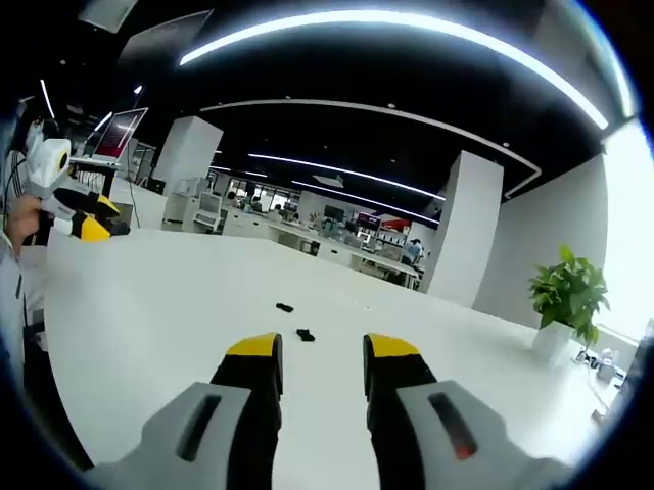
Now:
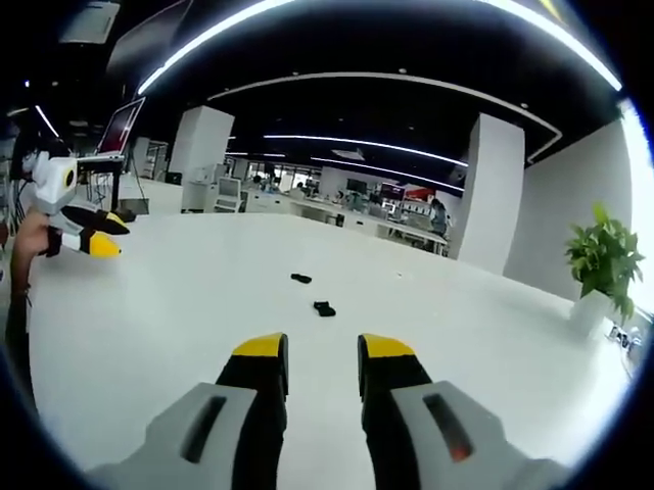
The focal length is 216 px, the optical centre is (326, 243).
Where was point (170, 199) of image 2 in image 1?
[153, 209]
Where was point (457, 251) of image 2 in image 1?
[427, 284]
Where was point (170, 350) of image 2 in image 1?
[188, 363]
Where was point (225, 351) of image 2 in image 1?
hidden
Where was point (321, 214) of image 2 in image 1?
[297, 240]
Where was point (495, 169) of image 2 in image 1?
[471, 205]
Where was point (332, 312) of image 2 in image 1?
[312, 338]
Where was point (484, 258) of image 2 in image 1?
[456, 290]
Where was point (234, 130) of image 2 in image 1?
[221, 144]
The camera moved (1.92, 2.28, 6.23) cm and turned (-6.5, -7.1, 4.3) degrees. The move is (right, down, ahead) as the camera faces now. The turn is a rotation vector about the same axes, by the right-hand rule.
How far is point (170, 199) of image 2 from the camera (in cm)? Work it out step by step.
In image 1: (153, 209)
Lens distortion: too large to triangulate
Estimated depth ≈ 171.2 cm
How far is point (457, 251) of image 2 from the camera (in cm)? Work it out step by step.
In image 1: (427, 284)
Lens distortion: too large to triangulate
Estimated depth ≈ 305.7 cm
